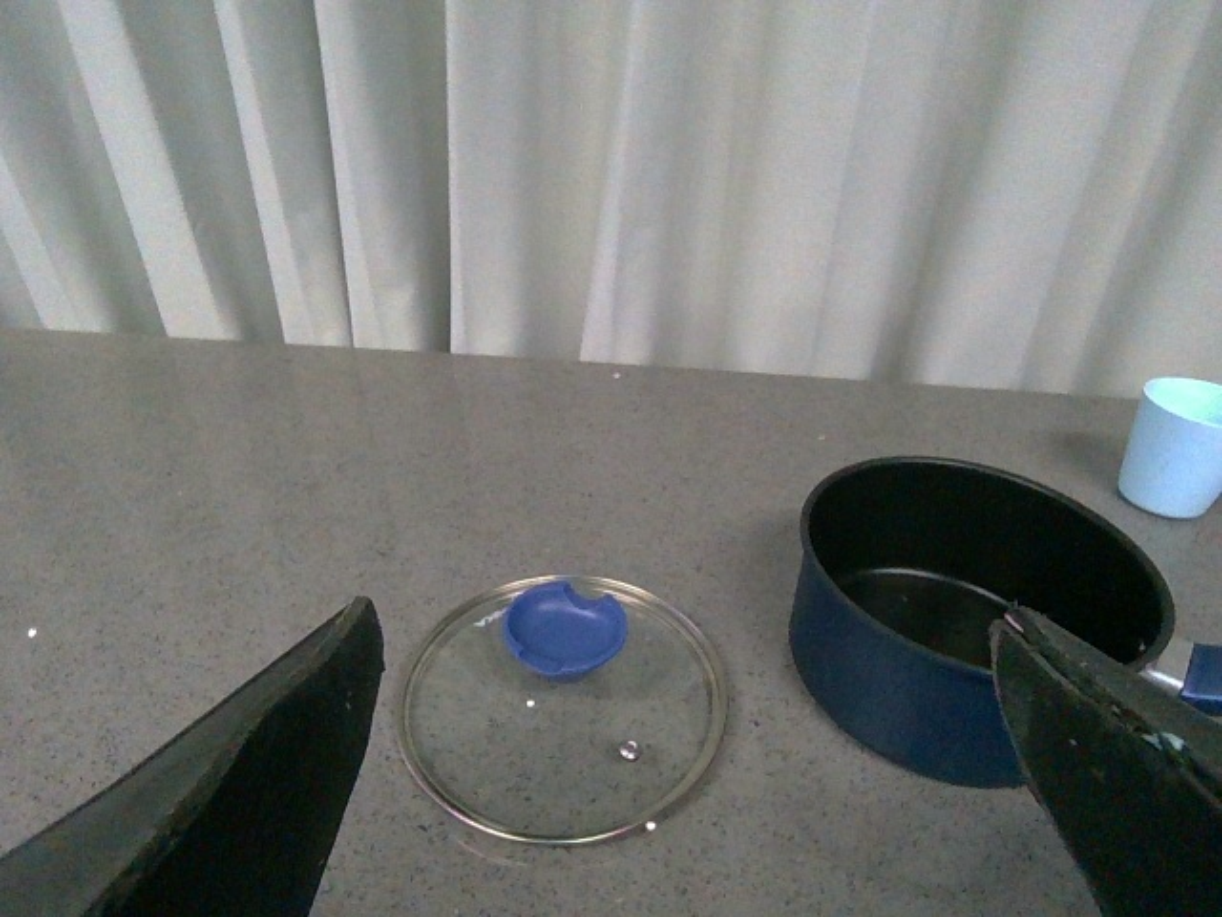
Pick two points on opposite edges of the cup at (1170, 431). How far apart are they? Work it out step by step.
Actual size: about 10.2 cm
Opposite edges: (1170, 379), (1170, 516)
Size in pixels = 516 - 379 = 137 px
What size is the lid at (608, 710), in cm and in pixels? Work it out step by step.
Actual size: about 16.6 cm
Opposite edges: (398, 710), (726, 710)
Size in pixels = 726 - 398 = 328 px
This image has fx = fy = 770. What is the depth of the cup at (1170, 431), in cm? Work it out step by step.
Depth = focal length * actual size / size in pixels = 770 * 10.2 / 137 = 57.3 cm
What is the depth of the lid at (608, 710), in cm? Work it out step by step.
Depth = focal length * actual size / size in pixels = 770 * 16.6 / 328 = 39.0 cm
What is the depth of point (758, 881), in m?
0.315
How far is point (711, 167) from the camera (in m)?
0.659
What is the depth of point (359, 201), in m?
0.660
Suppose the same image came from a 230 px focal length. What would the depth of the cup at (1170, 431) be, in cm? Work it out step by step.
Depth = focal length * actual size / size in pixels = 230 * 10.2 / 137 = 17.1 cm
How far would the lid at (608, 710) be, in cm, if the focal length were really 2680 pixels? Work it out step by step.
Depth = focal length * actual size / size in pixels = 2680 * 16.6 / 328 = 135.6 cm
